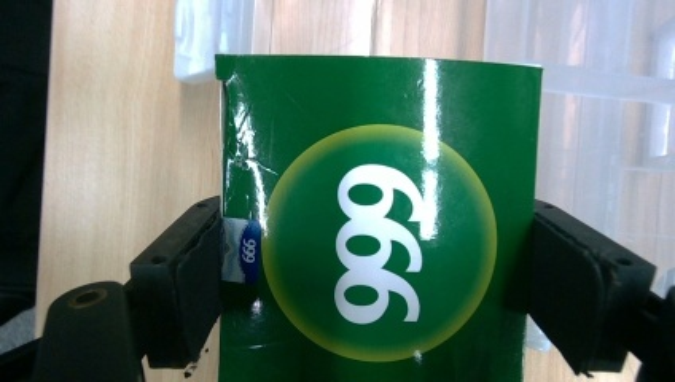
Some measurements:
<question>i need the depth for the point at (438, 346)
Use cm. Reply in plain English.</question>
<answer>I'd estimate 8.1 cm.</answer>
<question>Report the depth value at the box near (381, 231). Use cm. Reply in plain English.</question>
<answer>Depth: 7.7 cm.</answer>
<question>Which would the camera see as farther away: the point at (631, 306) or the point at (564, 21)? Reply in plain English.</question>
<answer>My answer is the point at (564, 21).</answer>
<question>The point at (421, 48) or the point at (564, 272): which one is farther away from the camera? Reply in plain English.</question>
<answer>That's the point at (421, 48).</answer>
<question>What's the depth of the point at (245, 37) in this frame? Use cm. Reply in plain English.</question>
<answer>Around 16.5 cm.</answer>
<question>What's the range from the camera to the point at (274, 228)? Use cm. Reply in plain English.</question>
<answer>7.8 cm, roughly.</answer>
